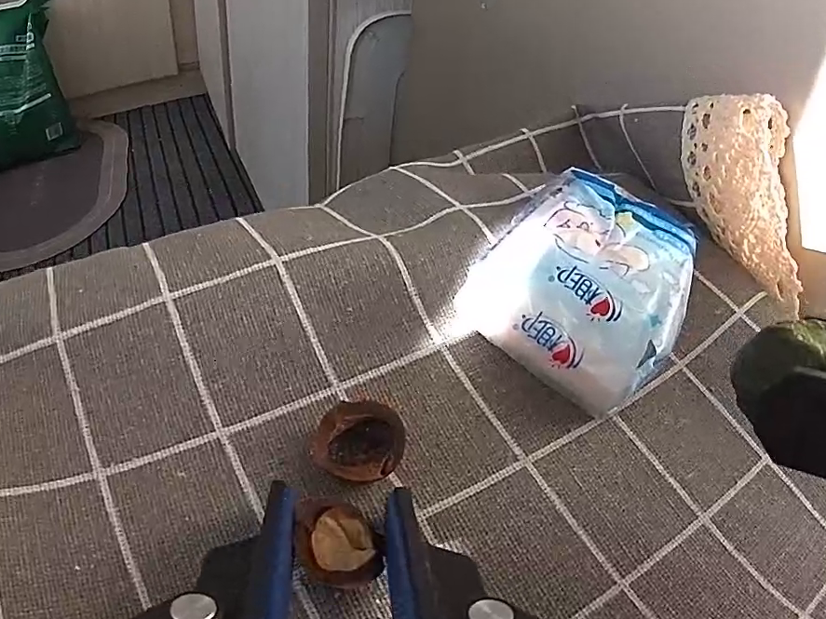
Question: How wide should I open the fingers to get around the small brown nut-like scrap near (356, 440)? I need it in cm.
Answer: Roughly 2.3 centimeters

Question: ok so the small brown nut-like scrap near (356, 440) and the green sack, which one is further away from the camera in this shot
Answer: The green sack

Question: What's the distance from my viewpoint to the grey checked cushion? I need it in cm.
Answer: Roughly 13.1 centimeters

